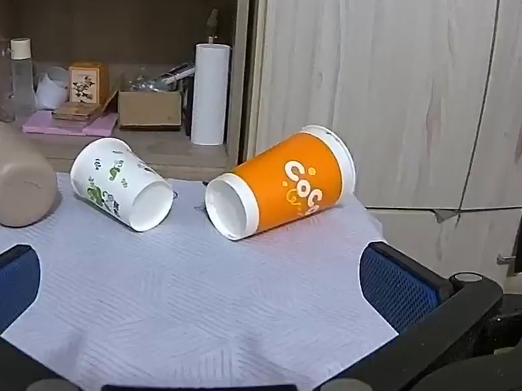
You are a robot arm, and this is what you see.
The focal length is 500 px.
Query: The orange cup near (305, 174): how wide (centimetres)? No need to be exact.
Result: Best guess: 7 centimetres.
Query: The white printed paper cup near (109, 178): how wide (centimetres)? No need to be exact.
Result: Best guess: 6 centimetres.
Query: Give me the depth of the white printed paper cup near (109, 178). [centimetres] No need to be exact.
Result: It's 45 centimetres away.
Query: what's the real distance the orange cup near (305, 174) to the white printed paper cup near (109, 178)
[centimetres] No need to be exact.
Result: roughly 18 centimetres
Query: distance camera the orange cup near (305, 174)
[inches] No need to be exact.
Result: Around 18 inches.
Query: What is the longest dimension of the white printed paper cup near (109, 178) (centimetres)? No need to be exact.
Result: My estimate is 10 centimetres.
